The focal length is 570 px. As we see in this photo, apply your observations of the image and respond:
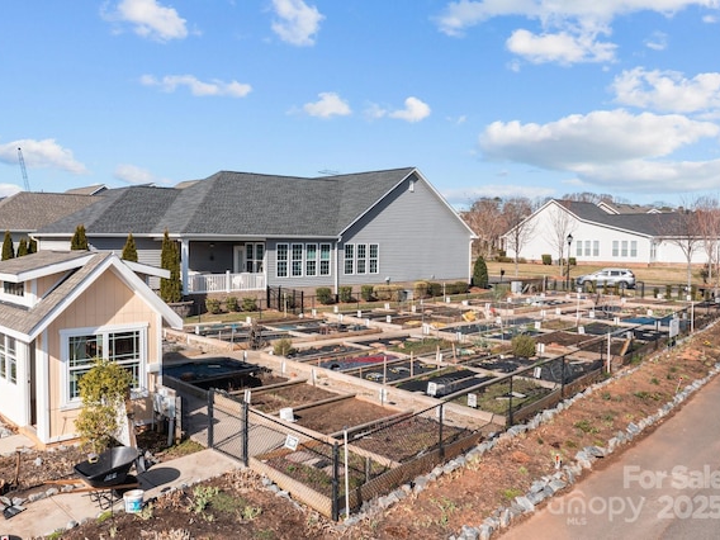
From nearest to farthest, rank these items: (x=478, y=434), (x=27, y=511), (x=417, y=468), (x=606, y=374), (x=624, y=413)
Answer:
(x=27, y=511), (x=417, y=468), (x=478, y=434), (x=624, y=413), (x=606, y=374)

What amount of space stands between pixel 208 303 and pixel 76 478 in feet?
62.9

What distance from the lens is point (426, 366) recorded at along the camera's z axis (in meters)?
17.8

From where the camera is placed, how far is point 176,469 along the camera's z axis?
32.6 ft

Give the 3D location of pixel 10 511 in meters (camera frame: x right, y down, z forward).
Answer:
(-5.04, 3.48, 8.19)

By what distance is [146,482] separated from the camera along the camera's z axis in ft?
30.8

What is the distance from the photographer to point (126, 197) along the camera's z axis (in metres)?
33.1

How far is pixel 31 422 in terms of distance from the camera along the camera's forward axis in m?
11.5

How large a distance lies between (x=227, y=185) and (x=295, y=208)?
4398 millimetres

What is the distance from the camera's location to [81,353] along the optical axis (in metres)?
11.1

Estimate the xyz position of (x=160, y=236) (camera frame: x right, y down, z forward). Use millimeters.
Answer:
(-10415, -1753, 29750)

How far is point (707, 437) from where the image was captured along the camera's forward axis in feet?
41.4

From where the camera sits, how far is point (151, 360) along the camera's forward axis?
1199 centimetres

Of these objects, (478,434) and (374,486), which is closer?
(374,486)

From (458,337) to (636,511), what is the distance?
1261 centimetres

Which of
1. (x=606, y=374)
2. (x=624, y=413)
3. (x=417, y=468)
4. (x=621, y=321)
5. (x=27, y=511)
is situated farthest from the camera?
(x=621, y=321)

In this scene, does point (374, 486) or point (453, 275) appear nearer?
point (374, 486)

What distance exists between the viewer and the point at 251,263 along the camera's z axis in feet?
109

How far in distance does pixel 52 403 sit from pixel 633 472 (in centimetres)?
1089

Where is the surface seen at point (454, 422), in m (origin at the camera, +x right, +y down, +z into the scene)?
(2.11, 3.43, 12.93)

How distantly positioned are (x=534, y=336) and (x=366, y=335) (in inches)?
263

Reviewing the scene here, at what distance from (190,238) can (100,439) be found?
20636 millimetres
